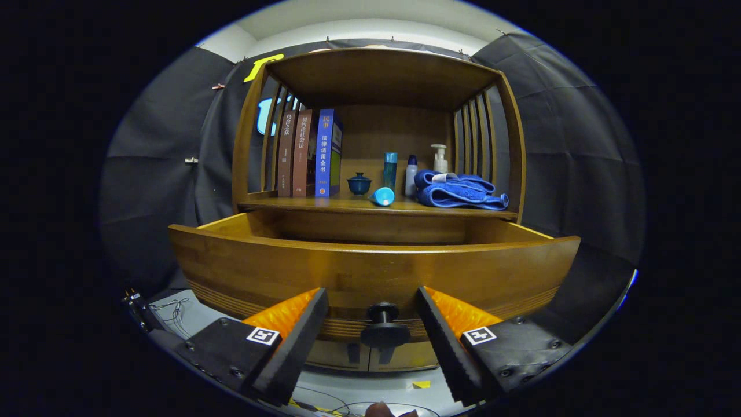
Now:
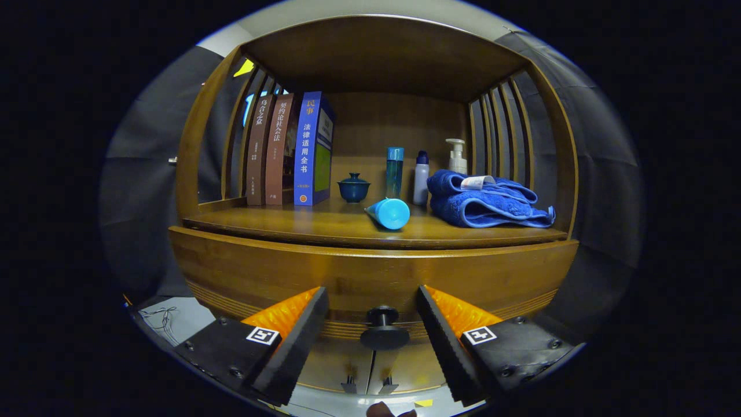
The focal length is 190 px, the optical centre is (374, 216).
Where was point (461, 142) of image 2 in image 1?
[443, 147]
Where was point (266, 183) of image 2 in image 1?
[293, 180]
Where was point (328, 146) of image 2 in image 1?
[338, 151]
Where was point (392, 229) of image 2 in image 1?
[385, 206]
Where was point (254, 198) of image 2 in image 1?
[284, 191]
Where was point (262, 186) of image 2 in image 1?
[290, 182]
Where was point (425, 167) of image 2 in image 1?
[414, 167]
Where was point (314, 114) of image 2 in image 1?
[329, 128]
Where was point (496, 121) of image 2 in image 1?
[472, 128]
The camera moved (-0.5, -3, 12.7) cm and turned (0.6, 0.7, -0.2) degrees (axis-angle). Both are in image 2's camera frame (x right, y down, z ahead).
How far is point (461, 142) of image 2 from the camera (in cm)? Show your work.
In image 1: (443, 147)
Lens distortion: too large to triangulate
Estimated depth ≈ 37.3 cm
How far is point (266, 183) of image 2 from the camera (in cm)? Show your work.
In image 1: (293, 180)
Lens distortion: too large to triangulate
Estimated depth ≈ 31.6 cm
